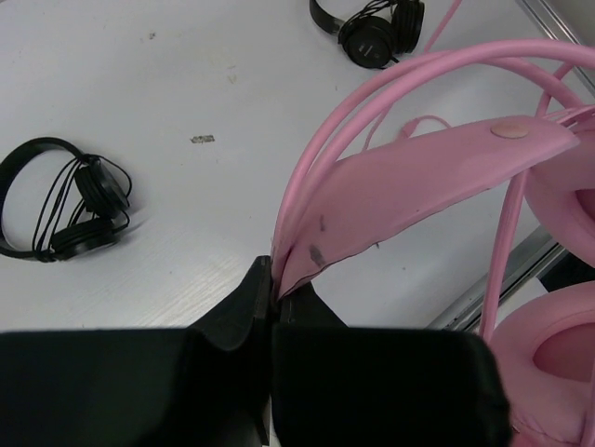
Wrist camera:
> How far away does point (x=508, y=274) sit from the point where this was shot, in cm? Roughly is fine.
52 cm
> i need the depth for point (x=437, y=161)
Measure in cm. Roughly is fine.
12 cm
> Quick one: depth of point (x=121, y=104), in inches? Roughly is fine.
19 in
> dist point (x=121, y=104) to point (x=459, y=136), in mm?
481 mm
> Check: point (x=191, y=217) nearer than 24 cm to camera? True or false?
False
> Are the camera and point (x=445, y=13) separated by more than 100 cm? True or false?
False
